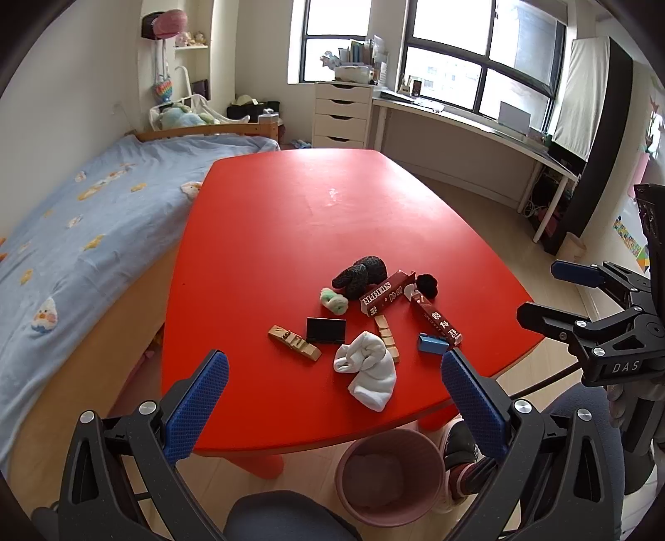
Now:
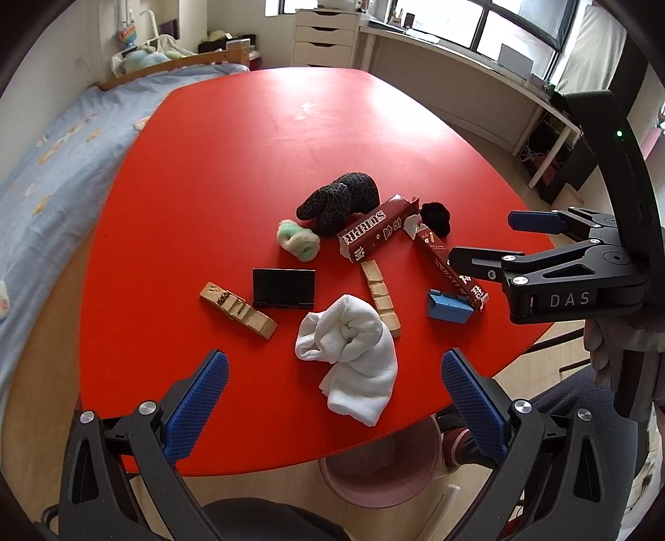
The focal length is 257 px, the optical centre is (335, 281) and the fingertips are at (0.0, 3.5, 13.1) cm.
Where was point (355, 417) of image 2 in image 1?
[370, 405]
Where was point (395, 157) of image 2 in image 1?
[400, 238]
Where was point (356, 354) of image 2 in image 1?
[370, 365]
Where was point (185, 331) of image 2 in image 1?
[258, 355]
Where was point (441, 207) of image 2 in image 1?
[430, 277]
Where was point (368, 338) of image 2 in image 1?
[377, 355]
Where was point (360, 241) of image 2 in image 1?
[374, 302]
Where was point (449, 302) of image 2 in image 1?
[432, 340]
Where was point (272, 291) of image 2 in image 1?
[319, 331]
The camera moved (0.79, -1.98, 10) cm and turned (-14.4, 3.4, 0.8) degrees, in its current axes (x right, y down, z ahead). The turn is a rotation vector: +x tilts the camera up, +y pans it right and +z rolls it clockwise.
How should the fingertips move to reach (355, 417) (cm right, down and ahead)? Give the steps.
Same point in image 1: (370, 405)
Lens distortion: noticeable, but triangulation still works here
Without the rotation = (370, 405) rotated by (14.4, -3.4, -0.8) degrees = (353, 332)
Disparity in y = 332 − 417 = -85 px
Pixels from centre = 332 − 281 = 51 px
Depth = (focal length × move down − pixels from centre × move ahead) ÷ disparity = (257 × (-1.98) − 51 × 10) ÷ (-85) = (-508.86 − 510) ÷ (-85) = -1018.86 ÷ (-85) = 12.0 cm
Right of the camera ≈ 1.0 cm
Down from the camera ≈ 7.0 cm
Offset = (right, down, depth) − fingertips = (1.0, 7.0, 12.0) − (0.0, 3.5, 13.1) = (1.0, 3.5, -1.1) cm
Between the fingers? no
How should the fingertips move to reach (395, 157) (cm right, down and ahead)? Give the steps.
Same point in image 1: (400, 238)
Lens distortion: too large to triangulate
Estimated depth ≈ 27.5 cm
Right of the camera ≈ 7.2 cm
Down from the camera ≈ -14.8 cm
Offset = (right, down, depth) − fingertips = (7.2, -14.8, 27.5) − (0.0, 3.5, 13.1) = (7.2, -18.3, 14.4) cm
Between the fingers? no
